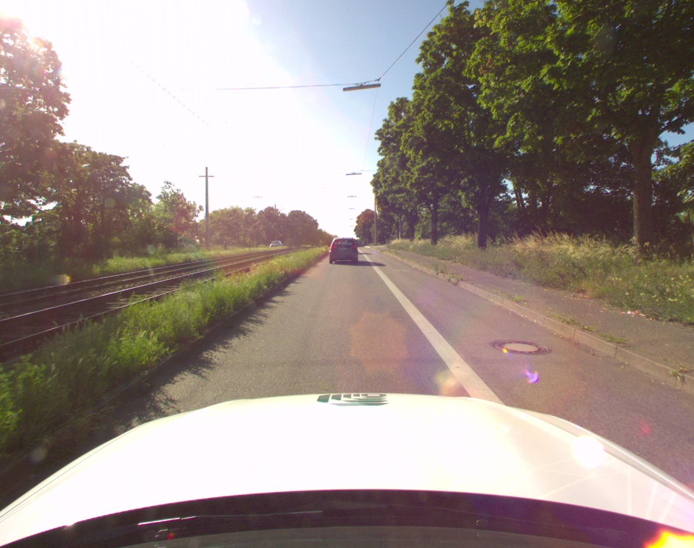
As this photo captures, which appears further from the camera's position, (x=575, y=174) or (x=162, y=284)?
(x=575, y=174)

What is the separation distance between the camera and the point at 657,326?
623cm

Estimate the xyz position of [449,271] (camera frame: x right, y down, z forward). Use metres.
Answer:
(3.81, -0.12, 15.76)

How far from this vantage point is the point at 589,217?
68.7ft

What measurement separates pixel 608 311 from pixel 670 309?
40.4 inches

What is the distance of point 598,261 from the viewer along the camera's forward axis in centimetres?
1062

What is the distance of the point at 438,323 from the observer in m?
7.29

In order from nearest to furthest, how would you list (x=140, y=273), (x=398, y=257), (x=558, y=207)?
(x=140, y=273)
(x=558, y=207)
(x=398, y=257)

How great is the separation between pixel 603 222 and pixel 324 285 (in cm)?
1560

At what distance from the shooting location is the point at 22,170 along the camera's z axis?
20087 millimetres

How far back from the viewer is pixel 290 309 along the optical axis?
8.95 meters

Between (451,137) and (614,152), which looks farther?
(451,137)

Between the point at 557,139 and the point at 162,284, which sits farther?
the point at 162,284

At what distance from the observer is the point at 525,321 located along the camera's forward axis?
7.55m

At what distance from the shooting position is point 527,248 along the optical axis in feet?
42.9

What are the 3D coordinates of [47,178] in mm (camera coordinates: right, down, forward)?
(-17434, -5518, 24209)

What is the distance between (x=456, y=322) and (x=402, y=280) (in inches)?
270

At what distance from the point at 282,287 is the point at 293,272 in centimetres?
360

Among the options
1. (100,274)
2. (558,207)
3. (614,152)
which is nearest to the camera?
(614,152)

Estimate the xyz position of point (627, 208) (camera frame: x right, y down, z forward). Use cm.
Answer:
(1456, -337, 2178)

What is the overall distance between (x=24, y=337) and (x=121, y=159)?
121 ft

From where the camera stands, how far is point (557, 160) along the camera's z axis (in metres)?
17.3

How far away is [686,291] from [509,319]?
2.82 metres
